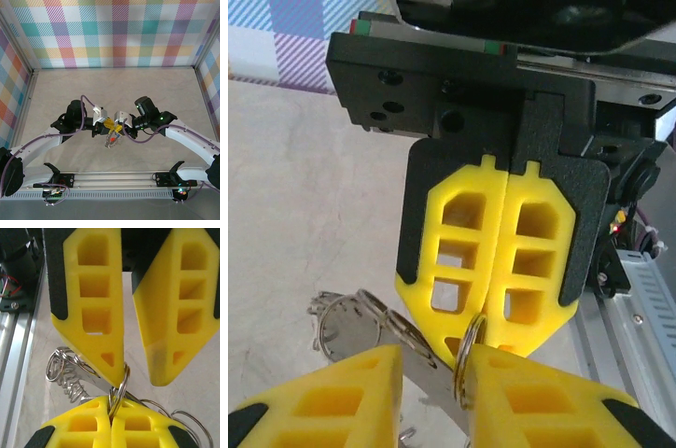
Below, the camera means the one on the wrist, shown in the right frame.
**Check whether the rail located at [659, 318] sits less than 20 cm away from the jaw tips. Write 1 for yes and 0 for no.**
0

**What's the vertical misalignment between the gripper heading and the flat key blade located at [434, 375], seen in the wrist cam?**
1.2 cm down

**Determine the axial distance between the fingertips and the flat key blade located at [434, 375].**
0.7 cm

